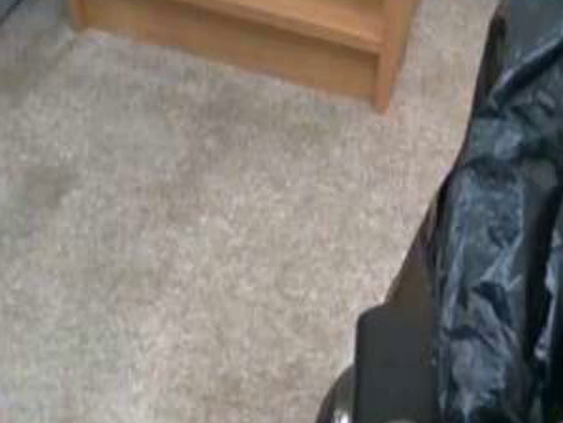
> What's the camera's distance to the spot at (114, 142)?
Close to 67.6 centimetres.
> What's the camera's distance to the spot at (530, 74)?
Close to 12.1 centimetres.
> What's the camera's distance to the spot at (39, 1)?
Close to 84.5 centimetres.
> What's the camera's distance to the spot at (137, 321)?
Close to 53.0 centimetres.
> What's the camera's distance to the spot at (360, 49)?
Close to 69.7 centimetres.
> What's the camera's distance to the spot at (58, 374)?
Close to 49.8 centimetres.
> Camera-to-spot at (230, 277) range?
Estimated at 55.9 centimetres.
